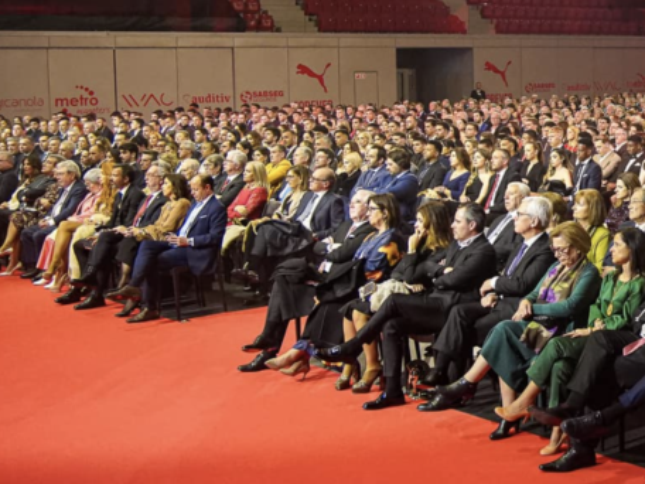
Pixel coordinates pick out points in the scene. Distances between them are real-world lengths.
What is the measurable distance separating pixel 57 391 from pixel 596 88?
25.3m

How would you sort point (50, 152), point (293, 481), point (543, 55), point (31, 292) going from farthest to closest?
point (543, 55) > point (50, 152) > point (31, 292) > point (293, 481)

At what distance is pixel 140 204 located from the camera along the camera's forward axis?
31.3ft

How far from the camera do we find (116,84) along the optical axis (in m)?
22.3

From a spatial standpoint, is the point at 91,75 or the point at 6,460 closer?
the point at 6,460

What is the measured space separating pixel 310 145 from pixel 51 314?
5.14 m

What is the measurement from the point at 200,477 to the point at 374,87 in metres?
21.4

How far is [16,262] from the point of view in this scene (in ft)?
35.6

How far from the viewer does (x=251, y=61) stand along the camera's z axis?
23.9 m

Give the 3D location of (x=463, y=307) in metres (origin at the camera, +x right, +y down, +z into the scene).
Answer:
(0.81, 0.38, 5.84)

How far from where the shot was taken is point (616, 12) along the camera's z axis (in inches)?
1224

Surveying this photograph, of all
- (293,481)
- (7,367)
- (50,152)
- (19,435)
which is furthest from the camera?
(50,152)

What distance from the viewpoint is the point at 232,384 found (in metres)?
6.62

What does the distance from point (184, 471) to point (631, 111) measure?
15107 mm

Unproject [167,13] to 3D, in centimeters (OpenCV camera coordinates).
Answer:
(-339, -500, 2253)

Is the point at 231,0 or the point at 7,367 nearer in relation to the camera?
the point at 7,367

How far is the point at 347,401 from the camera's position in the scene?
20.2ft

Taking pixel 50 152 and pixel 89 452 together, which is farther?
pixel 50 152

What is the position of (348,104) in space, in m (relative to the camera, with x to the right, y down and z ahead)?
(0.65, -3.43, 25.48)

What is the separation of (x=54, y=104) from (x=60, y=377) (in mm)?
15701

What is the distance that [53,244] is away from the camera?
9.99 metres

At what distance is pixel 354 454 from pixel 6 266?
23.2ft

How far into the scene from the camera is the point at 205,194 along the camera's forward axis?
343 inches
